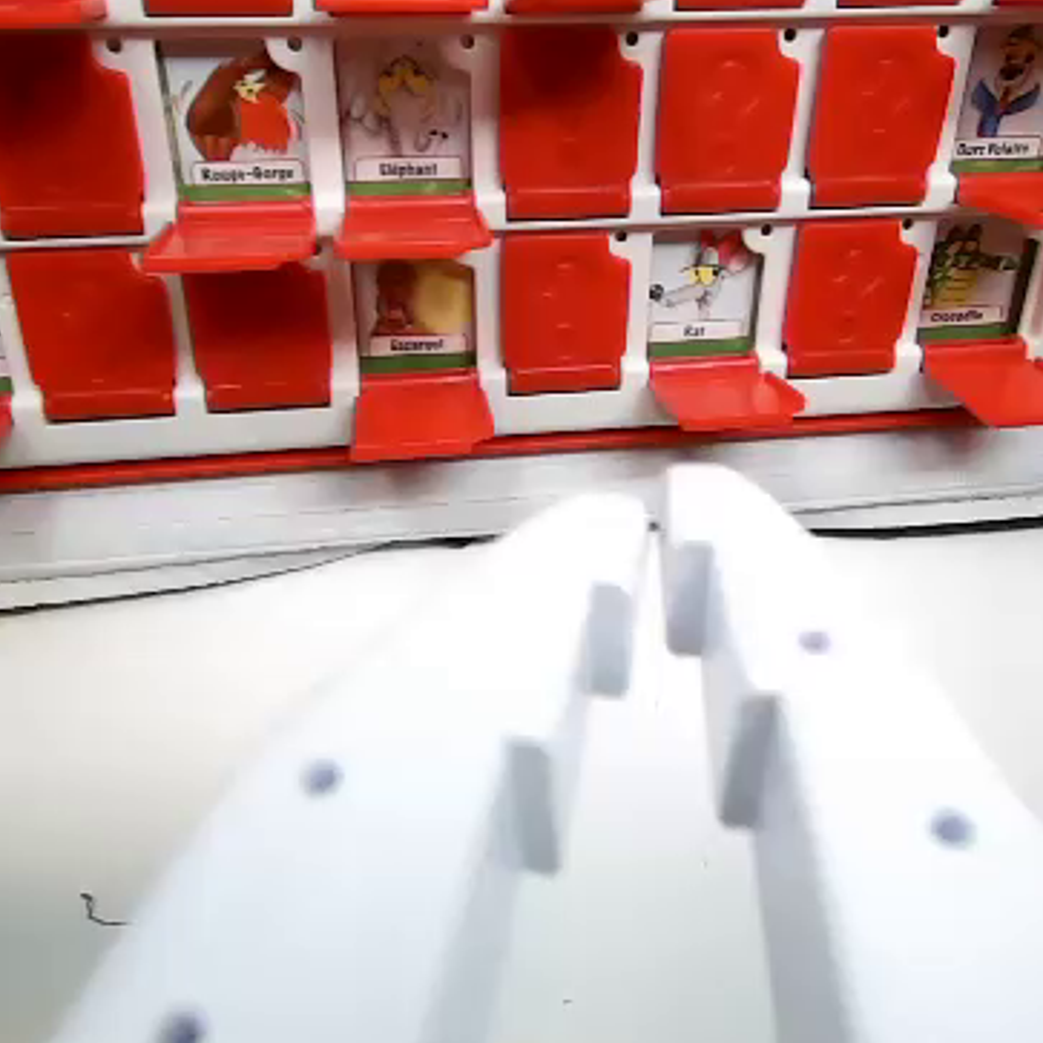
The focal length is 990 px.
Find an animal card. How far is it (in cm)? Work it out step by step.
Location: (705, 285)
Edge pixels: (703, 231), (703, 357)
Apparent span = 357 - 231 = 126 px
Real span ≈ 2.9 cm
Distance = focal length × real span / apparent span = 990 × 2.9 / 126 = 22.8 cm
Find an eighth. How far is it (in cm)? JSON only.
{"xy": [1007, 380], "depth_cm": 22.3}
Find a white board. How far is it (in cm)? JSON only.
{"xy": [584, 406], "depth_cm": 22.4}
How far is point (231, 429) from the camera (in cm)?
21.4
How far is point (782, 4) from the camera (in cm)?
19.3
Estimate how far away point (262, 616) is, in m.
0.228
